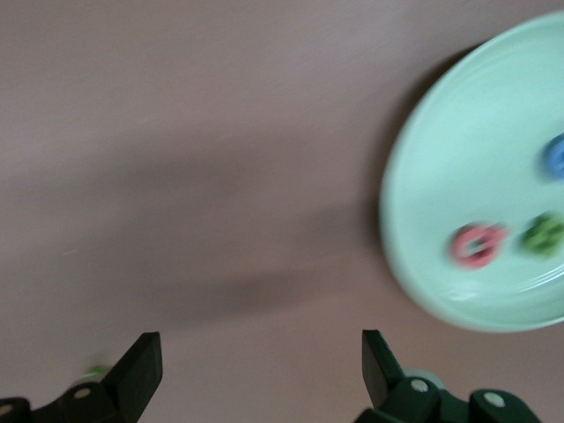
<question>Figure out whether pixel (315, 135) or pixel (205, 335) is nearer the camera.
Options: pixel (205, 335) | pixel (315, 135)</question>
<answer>pixel (315, 135)</answer>
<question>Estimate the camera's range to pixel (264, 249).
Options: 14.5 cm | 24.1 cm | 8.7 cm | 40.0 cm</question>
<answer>24.1 cm</answer>
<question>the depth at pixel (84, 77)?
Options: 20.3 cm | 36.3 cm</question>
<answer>20.3 cm</answer>
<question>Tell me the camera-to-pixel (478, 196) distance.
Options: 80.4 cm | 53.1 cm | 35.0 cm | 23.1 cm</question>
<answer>23.1 cm</answer>
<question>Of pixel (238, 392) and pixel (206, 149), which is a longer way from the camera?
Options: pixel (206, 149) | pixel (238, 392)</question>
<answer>pixel (238, 392)</answer>
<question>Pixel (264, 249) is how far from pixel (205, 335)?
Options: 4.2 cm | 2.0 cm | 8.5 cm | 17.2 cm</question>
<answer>8.5 cm</answer>
